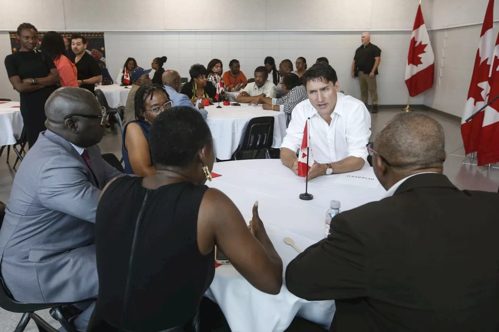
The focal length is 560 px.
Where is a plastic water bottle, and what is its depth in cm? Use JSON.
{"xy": [331, 215], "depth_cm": 236.6}
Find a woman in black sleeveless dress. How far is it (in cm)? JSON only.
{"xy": [171, 236], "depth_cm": 191.6}
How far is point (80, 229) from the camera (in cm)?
247.8
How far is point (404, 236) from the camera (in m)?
1.767
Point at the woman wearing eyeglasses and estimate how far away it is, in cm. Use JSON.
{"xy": [141, 129], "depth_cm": 317.2}
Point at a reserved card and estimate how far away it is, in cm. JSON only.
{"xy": [358, 179], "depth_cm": 301.5}
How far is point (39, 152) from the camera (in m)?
2.373
